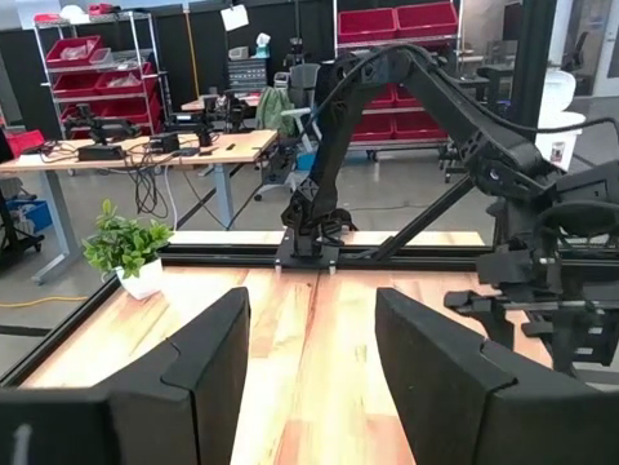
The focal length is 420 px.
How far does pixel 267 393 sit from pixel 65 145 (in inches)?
102.31

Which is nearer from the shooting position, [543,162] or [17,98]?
[543,162]

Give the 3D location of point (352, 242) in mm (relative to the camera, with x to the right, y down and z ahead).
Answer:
(91, 21, 914)

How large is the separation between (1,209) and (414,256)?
3038 mm

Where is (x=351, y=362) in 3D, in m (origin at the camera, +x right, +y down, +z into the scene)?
(0.058, 0.181, 0.588)

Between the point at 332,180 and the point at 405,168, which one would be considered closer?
the point at 332,180

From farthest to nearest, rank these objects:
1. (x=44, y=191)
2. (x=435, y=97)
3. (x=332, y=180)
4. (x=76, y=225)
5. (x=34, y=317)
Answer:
(x=76, y=225)
(x=44, y=191)
(x=34, y=317)
(x=332, y=180)
(x=435, y=97)

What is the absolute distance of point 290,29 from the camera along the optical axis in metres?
4.517

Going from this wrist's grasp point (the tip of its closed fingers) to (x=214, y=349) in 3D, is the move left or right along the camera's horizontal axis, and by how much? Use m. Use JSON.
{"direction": "left", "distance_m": 0.017}

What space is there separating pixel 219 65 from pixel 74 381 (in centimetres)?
471.8

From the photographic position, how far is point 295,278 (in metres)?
0.807

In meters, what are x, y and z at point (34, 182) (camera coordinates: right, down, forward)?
(-2.274, -0.411, 3.266)

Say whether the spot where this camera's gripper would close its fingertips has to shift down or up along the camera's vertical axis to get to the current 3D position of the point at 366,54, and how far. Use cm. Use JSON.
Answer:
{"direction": "up", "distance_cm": 26.5}

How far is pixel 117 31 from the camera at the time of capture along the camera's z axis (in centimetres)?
463.1

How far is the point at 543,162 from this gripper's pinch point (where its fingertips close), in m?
0.475

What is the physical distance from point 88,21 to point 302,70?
2.834 meters

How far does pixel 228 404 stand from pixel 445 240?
89.2 centimetres

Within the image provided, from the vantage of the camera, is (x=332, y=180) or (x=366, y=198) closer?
(x=332, y=180)

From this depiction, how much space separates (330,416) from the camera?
50.1 centimetres

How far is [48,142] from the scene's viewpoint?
8.483 ft

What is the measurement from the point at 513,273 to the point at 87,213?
3.755 m

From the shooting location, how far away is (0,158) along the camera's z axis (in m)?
2.308

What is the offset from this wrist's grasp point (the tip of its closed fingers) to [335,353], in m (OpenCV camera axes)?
(0.036, 0.154, 0.496)

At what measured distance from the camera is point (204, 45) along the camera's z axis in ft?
15.302

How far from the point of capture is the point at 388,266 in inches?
32.22

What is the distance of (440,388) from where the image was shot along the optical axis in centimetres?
7.5

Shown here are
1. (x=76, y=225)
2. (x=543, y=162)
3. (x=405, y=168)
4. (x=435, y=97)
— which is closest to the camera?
(x=543, y=162)
